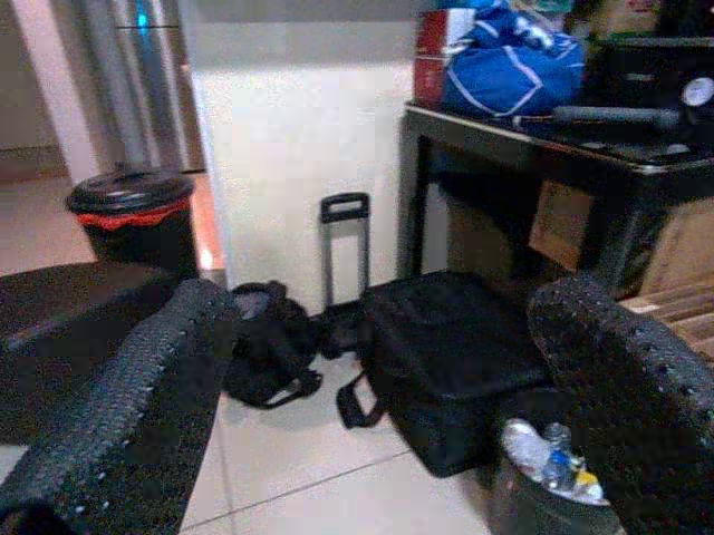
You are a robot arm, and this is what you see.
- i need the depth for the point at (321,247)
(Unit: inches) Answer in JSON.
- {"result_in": 50.6}
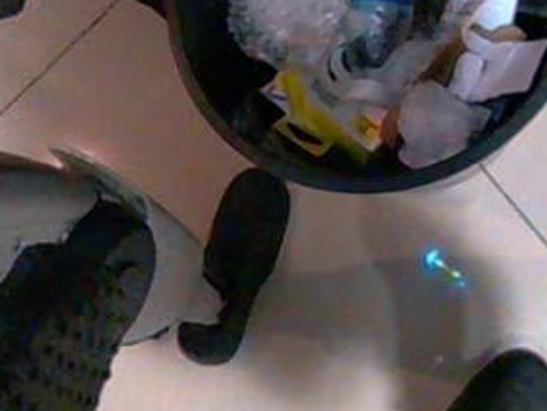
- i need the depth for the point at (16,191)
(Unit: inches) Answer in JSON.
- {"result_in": 10.9}
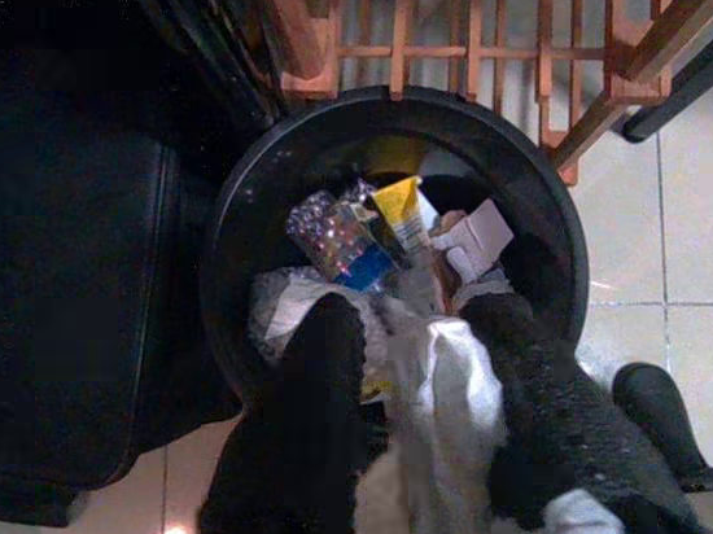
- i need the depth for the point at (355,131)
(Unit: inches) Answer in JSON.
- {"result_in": 17.1}
